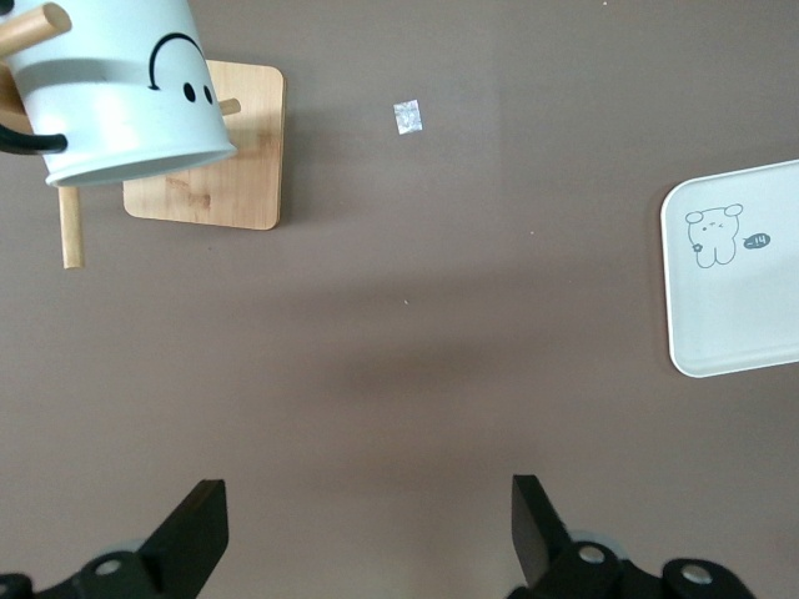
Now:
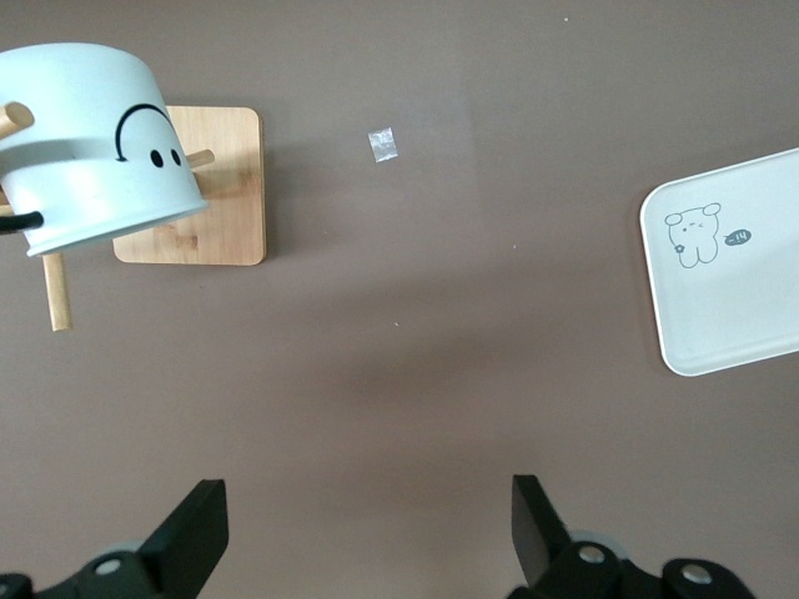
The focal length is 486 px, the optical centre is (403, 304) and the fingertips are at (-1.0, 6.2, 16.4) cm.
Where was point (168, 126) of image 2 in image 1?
[202, 61]
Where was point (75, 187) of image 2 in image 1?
[103, 112]
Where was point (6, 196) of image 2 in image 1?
[28, 115]
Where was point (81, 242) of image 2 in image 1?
[104, 171]
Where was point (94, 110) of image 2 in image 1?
[131, 31]
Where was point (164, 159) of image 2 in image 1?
[196, 93]
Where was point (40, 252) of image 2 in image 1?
[59, 180]
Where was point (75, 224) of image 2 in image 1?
[100, 150]
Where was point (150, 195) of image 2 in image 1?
[179, 129]
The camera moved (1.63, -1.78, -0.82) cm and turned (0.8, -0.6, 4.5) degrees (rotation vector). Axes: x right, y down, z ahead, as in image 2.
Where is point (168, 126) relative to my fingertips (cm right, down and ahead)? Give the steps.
In image 1: (202, 61)
Lens distortion: small
With the camera's turn undone = (202, 61) rotated by (-0.8, 0.6, -4.5) degrees = (191, 87)
Disparity in y = 87 − 126 = -39 px
Pixels from centre = 87 − 304 = -217 px
Depth = (focal length × move down − pixels from centre × move ahead) / disparity = (486 × (-1.78) − (-217) × (-0.82)) / (-39) = (-865.08 − 177.94) / (-39) = -1043.02 / (-39) = 26.7 cm
Right of the camera ≈ -13.0 cm
Down from the camera ≈ -9.9 cm
From the fingertips = (right, down, depth) − fingertips = (-13.0, -9.9, 26.7) − (-1.0, 6.2, 16.4) = (-12.0, -16.1, 10.3) cm
Would closing now pinch that exact spot? no
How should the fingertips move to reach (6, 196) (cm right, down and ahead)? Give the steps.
In image 1: (28, 115)
Lens distortion: small
With the camera's turn undone = (28, 115) rotated by (-0.8, 0.6, -4.5) degrees = (25, 154)
Disparity in y = 154 − 196 = -42 px
Pixels from centre = 154 − 304 = -150 px
Depth = (focal length × move down − pixels from centre × move ahead) / disparity = (486 × (-1.78) − (-150) × (-0.82)) / (-42) = (-865.08 − 123) / (-42) = -988.08 / (-42) = 23.5 cm
Right of the camera ≈ -19.4 cm
Down from the camera ≈ -5.3 cm
From the fingertips = (right, down, depth) − fingertips = (-19.4, -5.3, 23.5) − (-1.0, 6.2, 16.4) = (-18.4, -11.5, 7.1) cm
Would closing now pinch that exact spot? no
